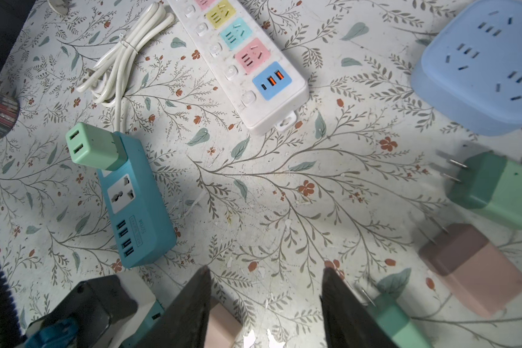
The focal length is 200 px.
Scrolling through this picture from its upper end, which of the blue power strip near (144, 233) or the green plug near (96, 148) do you come across first? -> The green plug
For the green plug to come late in a sideways sweep across the picture, which side should the sweep start on, right or left? -> Right
After mirroring the image top-to-bottom, which would appear higher, the green plug or the blue power strip? -> The blue power strip
I want a half-size crop that excludes the green plug. Which half do I discard, right or left? -> Left
